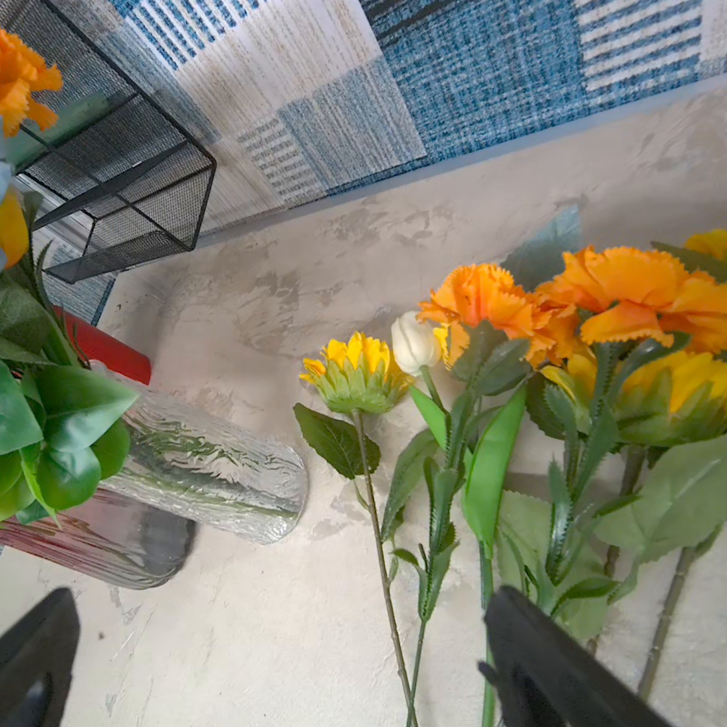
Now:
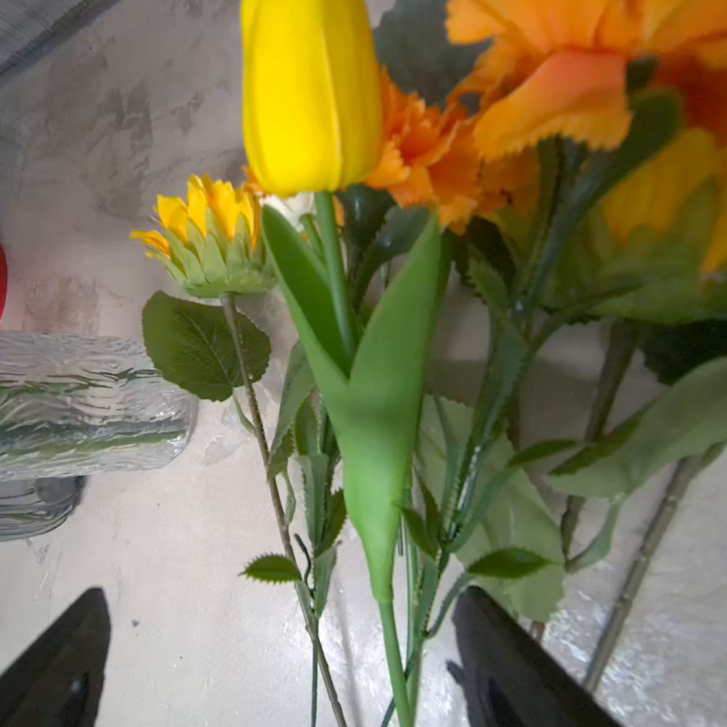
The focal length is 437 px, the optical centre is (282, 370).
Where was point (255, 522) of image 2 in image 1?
[353, 590]
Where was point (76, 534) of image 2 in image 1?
[172, 597]
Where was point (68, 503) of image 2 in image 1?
[172, 565]
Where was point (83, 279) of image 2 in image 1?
[221, 391]
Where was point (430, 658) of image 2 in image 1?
hidden
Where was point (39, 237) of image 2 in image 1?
[186, 357]
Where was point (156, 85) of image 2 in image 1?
[305, 274]
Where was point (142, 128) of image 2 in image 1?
[291, 298]
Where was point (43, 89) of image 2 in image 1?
[211, 262]
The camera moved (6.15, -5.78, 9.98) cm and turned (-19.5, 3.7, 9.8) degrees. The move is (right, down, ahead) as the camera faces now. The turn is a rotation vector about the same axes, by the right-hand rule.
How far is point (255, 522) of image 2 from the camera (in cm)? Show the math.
Same point in image 1: (353, 590)
Lens distortion: small, but non-square pixels can throw off triangulation
Estimated depth ≈ 25.8 cm
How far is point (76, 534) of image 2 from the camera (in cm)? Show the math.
Same point in image 1: (172, 597)
Lens distortion: small, but non-square pixels can throw off triangulation
Estimated depth ≈ 37.1 cm
